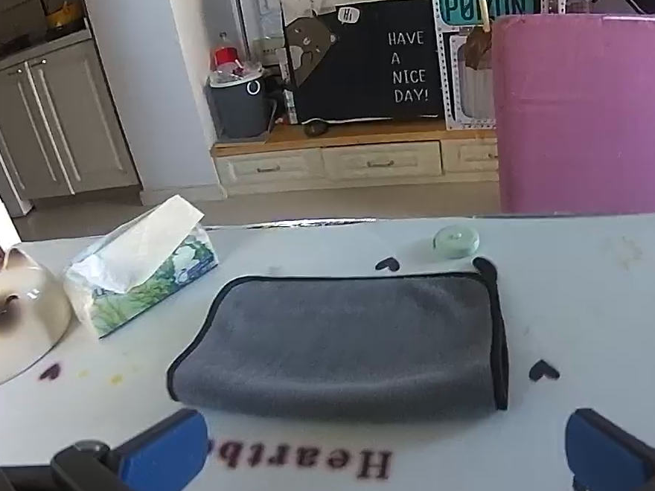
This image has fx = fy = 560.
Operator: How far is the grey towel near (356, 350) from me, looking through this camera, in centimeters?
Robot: 50.6cm
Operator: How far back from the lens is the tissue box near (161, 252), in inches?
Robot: 23.1in
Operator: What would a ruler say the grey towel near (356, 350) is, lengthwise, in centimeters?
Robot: 30.3cm
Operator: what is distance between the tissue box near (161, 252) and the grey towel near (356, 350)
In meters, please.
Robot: 0.258m
